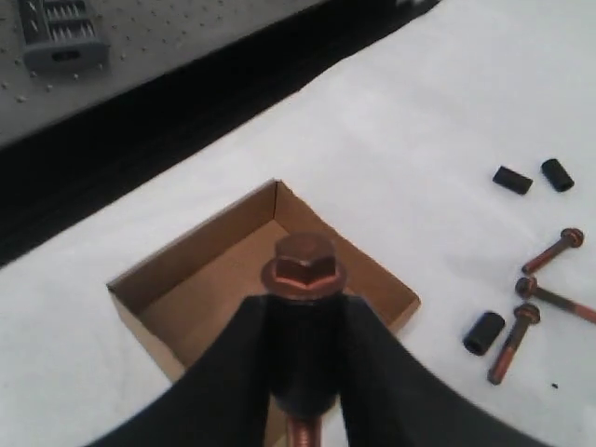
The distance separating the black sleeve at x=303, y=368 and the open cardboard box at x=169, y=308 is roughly 26.9 centimeters.
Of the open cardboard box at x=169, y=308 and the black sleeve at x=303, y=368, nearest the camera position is the black sleeve.
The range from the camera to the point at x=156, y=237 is 39.6 centimeters.
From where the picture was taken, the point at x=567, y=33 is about 72.6 centimeters away.
